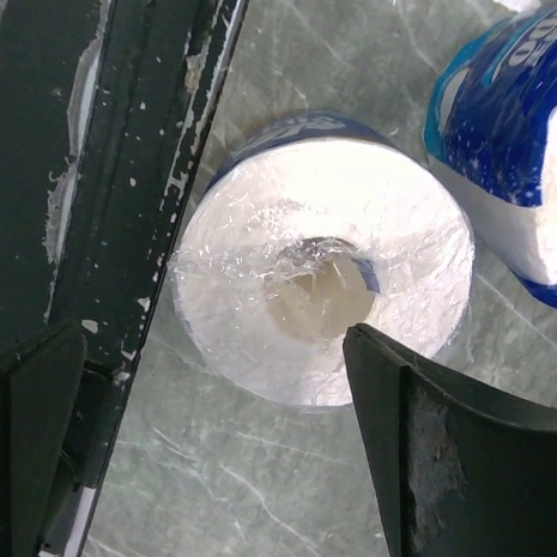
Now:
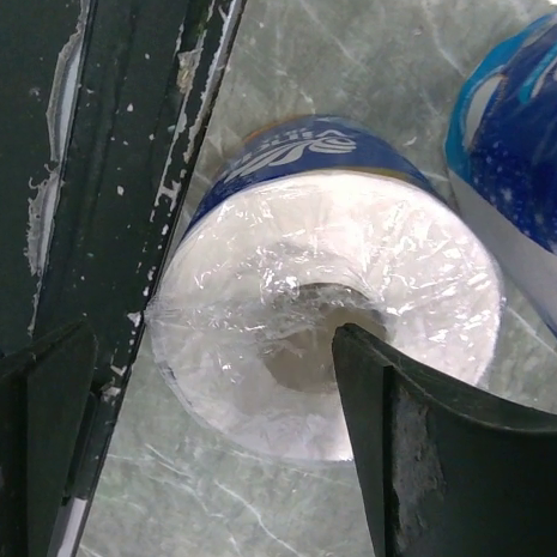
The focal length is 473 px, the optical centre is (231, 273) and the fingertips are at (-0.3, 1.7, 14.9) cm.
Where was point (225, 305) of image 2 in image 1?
[237, 254]
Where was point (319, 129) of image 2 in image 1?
[313, 117]
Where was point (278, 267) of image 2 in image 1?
[283, 220]
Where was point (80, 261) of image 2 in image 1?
[94, 250]
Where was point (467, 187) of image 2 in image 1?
[444, 166]
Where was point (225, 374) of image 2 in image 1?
[237, 315]
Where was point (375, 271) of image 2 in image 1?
[366, 222]
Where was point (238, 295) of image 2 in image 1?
[249, 244]
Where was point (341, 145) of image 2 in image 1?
[333, 125]
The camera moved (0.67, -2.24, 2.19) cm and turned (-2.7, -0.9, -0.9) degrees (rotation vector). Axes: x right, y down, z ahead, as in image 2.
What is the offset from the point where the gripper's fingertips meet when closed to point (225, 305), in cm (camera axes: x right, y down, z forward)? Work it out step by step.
Same point in image 1: (237, 254)
Lens distortion: small
With the camera's turn undone = (237, 254) rotated by (2.7, 0.9, 0.9) degrees = (245, 232)
Disparity in y = 232 − 305 = -73 px
Pixels from centre = 232 − 273 = -41 px
Depth = (focal length × move down − pixels from centre × move ahead) ÷ disparity = (473 × (-2.24) − (-41) × 2.19) ÷ (-73) = (-1059.52 − (-89.79)) ÷ (-73) = -969.73 ÷ (-73) = 13.3 cm
Right of the camera = (x − centre x) × depth ÷ focal length = (225 − 231) × 13.3 ÷ 473 = -0.2 cm
Down from the camera = (y − centre y) × depth ÷ focal length = (305 − 273) × 13.3 ÷ 473 = 0.9 cm
Offset = (right, down, depth) − fingertips = (-0.2, 0.9, 13.3) − (-0.3, 1.7, 14.9) = (0.1, -0.8, -1.6) cm
Between the fingers? maybe
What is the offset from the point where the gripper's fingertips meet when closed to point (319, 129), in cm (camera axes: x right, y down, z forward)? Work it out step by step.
Same point in image 1: (313, 117)
Lens distortion: small
With the camera's turn undone = (313, 117) rotated by (2.7, 0.9, 0.9) degrees = (325, 93)
Disparity in y = 93 − 129 = -36 px
Pixels from centre = 93 − 273 = -180 px
Depth = (focal length × move down − pixels from centre × move ahead) ÷ disparity = (473 × (-2.24) − (-180) × 2.19) ÷ (-36) = (-1059.52 − (-394.2)) ÷ (-36) = -665.32 ÷ (-36) = 18.5 cm
Right of the camera = (x − centre x) × depth ÷ focal length = (319 − 231) × 18.5 ÷ 473 = 3.4 cm
Down from the camera = (y − centre y) × depth ÷ focal length = (129 − 273) × 18.5 ÷ 473 = -5.6 cm
Offset = (right, down, depth) − fingertips = (3.4, -5.6, 18.5) − (-0.3, 1.7, 14.9) = (3.7, -7.3, 3.6) cm
Between the fingers? no
